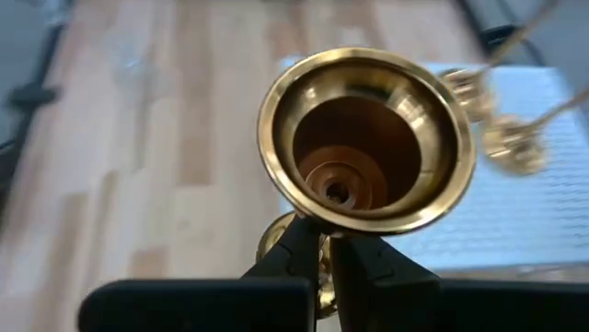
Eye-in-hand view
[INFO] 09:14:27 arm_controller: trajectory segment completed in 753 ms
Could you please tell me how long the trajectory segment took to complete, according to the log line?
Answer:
The trajectory segment took 753 ms to complete.
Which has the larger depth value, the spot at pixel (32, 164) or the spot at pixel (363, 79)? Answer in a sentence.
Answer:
I think the spot at pixel (32, 164).
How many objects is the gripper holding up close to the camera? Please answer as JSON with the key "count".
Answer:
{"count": 1}
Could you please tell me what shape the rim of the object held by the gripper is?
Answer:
The rim is round.
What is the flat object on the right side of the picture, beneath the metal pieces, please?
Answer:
A light blue mat or cloth
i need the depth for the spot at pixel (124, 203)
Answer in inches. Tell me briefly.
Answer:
Estimated at 14.2 inches.
